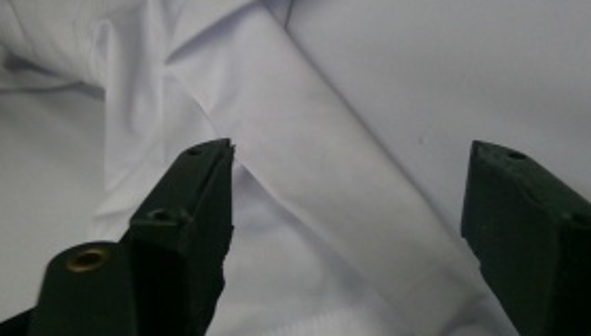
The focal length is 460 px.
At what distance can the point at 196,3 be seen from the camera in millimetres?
207

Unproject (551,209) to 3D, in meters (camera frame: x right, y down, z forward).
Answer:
(0.040, 0.006, 0.071)

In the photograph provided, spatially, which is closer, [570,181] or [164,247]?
[164,247]

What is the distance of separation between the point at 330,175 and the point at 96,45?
0.13m

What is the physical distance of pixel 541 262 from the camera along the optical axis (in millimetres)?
73

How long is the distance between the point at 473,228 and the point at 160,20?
18.3 centimetres

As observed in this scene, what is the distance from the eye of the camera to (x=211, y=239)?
0.271 ft

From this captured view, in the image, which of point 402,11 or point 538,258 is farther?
point 402,11

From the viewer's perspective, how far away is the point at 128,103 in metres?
0.20

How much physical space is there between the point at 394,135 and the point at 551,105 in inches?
2.14

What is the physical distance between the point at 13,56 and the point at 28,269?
0.14 m

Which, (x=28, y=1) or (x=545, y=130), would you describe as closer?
(x=545, y=130)

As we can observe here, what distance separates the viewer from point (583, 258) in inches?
2.66

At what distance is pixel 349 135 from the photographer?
17.6cm

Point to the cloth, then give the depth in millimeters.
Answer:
(332, 160), 174 millimeters

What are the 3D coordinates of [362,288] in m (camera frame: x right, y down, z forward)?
(0.022, 0.038, 0.151)

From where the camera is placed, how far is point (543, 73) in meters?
0.16

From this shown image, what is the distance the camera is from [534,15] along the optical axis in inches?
6.77
